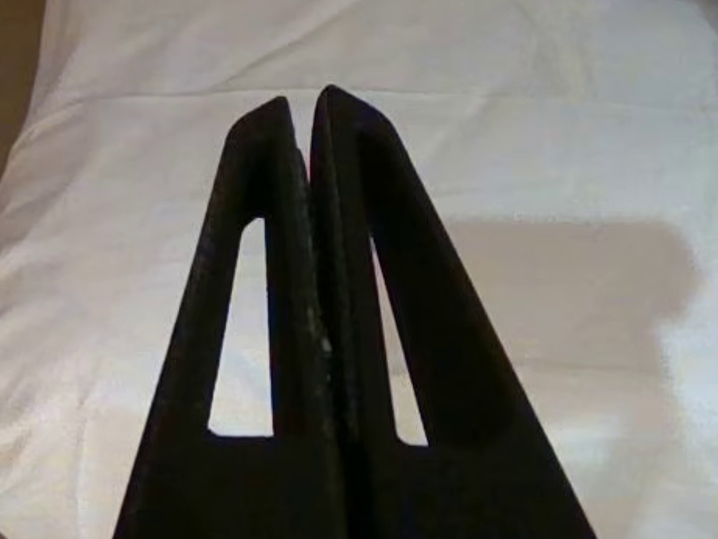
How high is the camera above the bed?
0.339 metres.

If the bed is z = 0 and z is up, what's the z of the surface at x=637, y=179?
0.000 metres.

